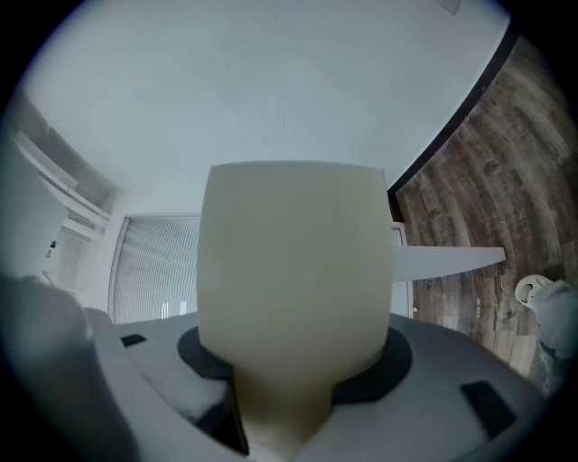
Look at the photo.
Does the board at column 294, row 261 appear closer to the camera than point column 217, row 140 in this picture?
Yes
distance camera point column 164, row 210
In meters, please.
0.86 m
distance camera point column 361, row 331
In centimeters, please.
5 cm
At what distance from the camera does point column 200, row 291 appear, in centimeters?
5 cm
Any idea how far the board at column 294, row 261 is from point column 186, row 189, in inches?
42 in
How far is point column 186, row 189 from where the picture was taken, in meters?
0.79 m
